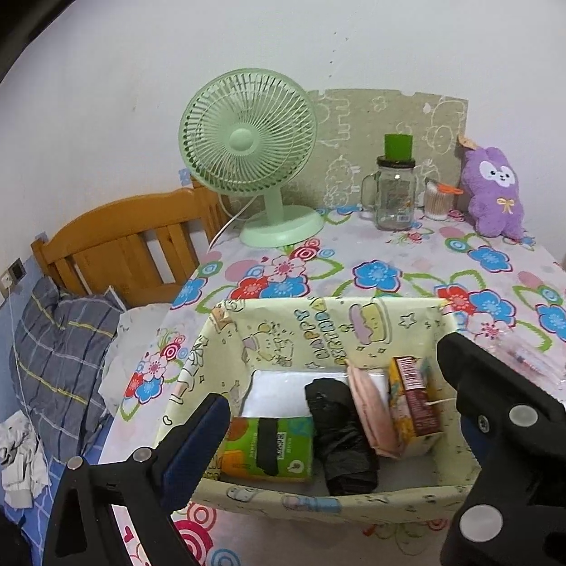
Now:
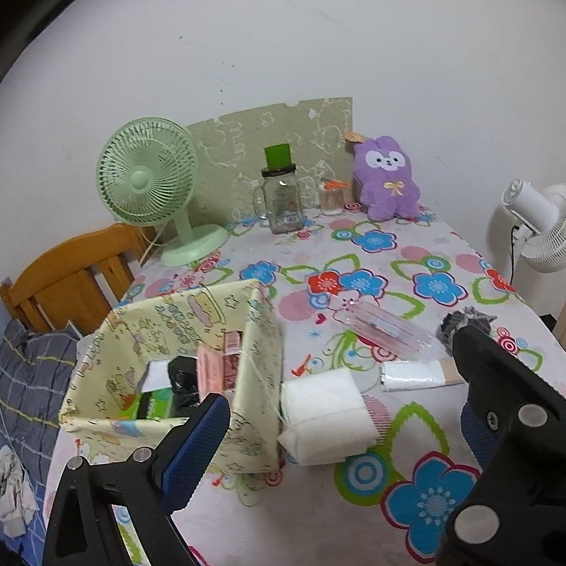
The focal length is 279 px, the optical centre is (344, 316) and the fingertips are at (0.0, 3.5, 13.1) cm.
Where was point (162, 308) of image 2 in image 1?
[305, 314]
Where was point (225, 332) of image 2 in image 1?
[392, 355]
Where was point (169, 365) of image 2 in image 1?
[305, 388]
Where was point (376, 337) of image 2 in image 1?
[522, 371]
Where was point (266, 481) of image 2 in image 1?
[429, 526]
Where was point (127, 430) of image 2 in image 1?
[313, 507]
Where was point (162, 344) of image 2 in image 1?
[286, 355]
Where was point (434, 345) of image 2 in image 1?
out of view
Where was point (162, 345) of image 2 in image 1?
[284, 357]
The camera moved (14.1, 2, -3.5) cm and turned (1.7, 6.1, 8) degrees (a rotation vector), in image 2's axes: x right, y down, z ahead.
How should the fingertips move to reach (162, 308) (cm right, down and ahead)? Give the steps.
Same point in image 1: (305, 314)
Lens distortion: too large to triangulate
Depth by eye ≈ 25.5 cm
Right of the camera ≈ -19.6 cm
Down from the camera ≈ -0.8 cm
Offset = (right, down, depth) - fingertips = (-19.6, -0.8, 25.5) - (0.0, 3.5, 13.1) = (-19.6, -4.3, 12.4) cm
Between the fingers? no
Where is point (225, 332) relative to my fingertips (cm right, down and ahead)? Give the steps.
Same point in image 1: (392, 355)
Lens distortion: small
Corrected for the turn = (392, 355) rotated by (-1.7, -6.1, -8) degrees = (368, 358)
Disparity in x = 368 - 225 = 143 px
Pixels from centre = 368 - 344 = 24 px
Depth = (focal length · move right - pixels from centre · move ahead) / disparity = (279 · 14.1 - 24 · (-3.5)) / 143 = (3933.9 - (-84)) / 143 = 4017.9 / 143 = 28.1 cm
Right of the camera ≈ -12.6 cm
Down from the camera ≈ 1.7 cm
Offset = (right, down, depth) - fingertips = (-12.6, 1.7, 28.1) - (0.0, 3.5, 13.1) = (-12.6, -1.8, 15.0) cm
Between the fingers? no
